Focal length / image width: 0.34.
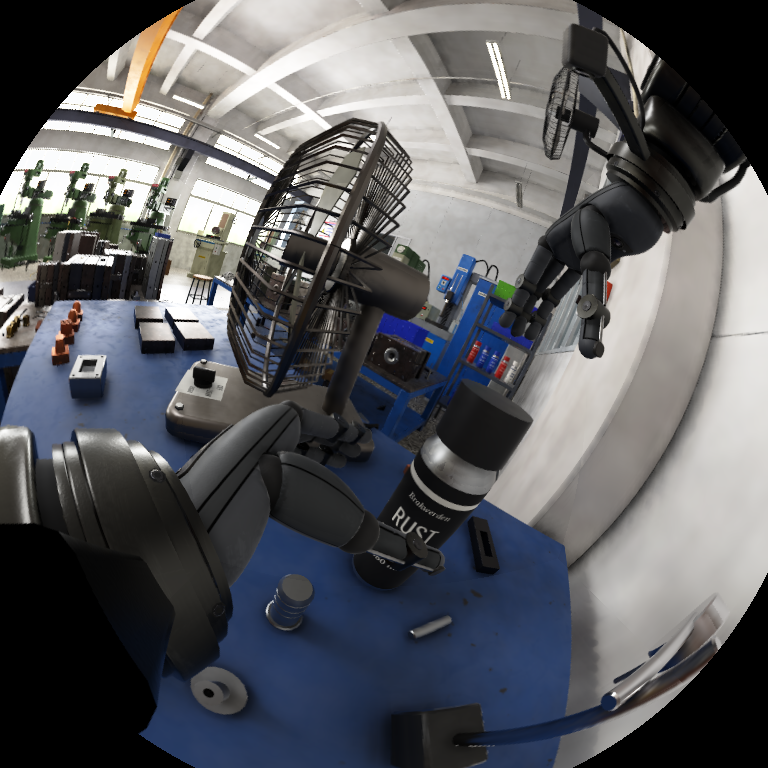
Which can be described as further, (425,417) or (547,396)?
(425,417)

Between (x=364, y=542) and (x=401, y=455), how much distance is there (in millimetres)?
406

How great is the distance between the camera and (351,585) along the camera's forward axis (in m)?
0.202

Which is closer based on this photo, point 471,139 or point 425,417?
point 425,417

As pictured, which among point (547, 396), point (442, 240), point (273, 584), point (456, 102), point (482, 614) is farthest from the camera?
point (442, 240)

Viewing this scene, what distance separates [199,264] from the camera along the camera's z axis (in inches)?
174.42

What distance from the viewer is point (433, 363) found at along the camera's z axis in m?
3.229

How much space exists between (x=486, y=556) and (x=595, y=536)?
33.1cm

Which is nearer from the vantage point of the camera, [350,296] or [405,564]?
[405,564]

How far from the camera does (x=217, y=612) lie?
0.029 m

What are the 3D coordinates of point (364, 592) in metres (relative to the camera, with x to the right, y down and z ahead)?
(-0.020, 0.209, 0.199)

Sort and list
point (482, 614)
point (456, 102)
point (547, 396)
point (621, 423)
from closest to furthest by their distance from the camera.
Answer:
point (482, 614)
point (621, 423)
point (547, 396)
point (456, 102)

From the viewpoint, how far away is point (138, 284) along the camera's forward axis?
1120 millimetres

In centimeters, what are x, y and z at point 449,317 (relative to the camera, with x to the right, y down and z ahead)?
(94.4, -95.8, 355.3)

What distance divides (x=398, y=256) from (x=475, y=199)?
2.941 m

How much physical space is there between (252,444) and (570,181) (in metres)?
3.303

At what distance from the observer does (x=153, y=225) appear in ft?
10.193

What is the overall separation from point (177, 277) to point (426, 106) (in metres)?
6.216

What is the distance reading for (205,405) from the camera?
300 millimetres

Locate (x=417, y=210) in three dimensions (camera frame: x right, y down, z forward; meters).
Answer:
(0.827, -4.282, 5.335)

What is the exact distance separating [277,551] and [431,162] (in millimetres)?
7463

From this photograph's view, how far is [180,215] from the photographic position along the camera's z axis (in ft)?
14.019

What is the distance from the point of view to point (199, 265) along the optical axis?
443.9 cm
